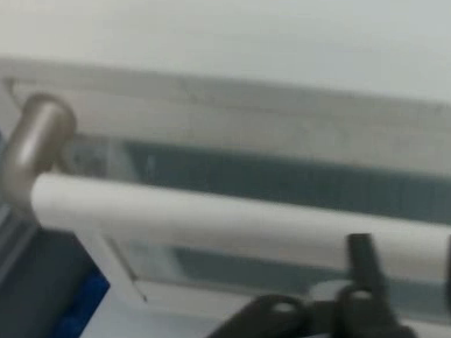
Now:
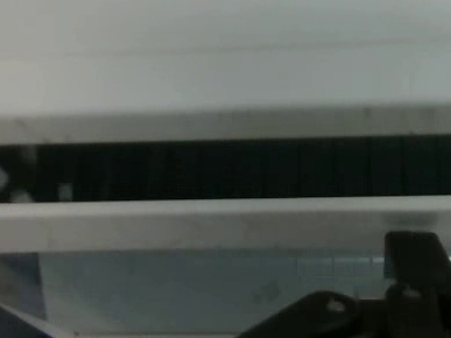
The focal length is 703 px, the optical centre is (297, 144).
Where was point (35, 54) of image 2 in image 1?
[196, 34]
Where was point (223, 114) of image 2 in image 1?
[330, 96]
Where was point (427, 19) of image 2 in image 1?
out of view
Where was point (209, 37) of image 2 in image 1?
[325, 39]
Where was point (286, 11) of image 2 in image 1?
[385, 28]
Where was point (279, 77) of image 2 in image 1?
[375, 75]
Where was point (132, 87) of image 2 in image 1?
[266, 67]
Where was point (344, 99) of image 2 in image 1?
[422, 97]
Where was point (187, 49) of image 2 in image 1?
[308, 46]
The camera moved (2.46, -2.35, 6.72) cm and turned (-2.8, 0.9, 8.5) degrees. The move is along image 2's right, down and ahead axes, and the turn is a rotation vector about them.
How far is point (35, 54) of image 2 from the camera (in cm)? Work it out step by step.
Same point in image 1: (196, 34)
Lens distortion: small
Corrected for the turn = (196, 34) rotated by (2.8, -0.9, -8.5) degrees = (166, 16)
Disparity in x = 166 - 35 = 131 px
Pixels from centre = 166 - 297 = -131 px
Depth = (focal length * move right - pixels from centre * move ahead) / disparity = (703 * 2.46 - (-131) * 6.72) / 131 = (1729.38 - (-880.32)) / 131 = 2609.7 / 131 = 19.9 cm
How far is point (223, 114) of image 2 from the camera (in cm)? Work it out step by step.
Same point in image 1: (330, 96)
Lens distortion: small
Corrected for the turn = (330, 96) rotated by (2.8, -0.9, -8.5) degrees = (309, 58)
Disparity in x = 309 - 223 = 86 px
Pixels from centre = 309 - 297 = 12 px
Depth = (focal length * move right - pixels from centre * move ahead) / disparity = (703 * 2.46 - 12 * 6.72) / 86 = (1729.38 - 80.64) / 86 = 1648.74 / 86 = 19.2 cm
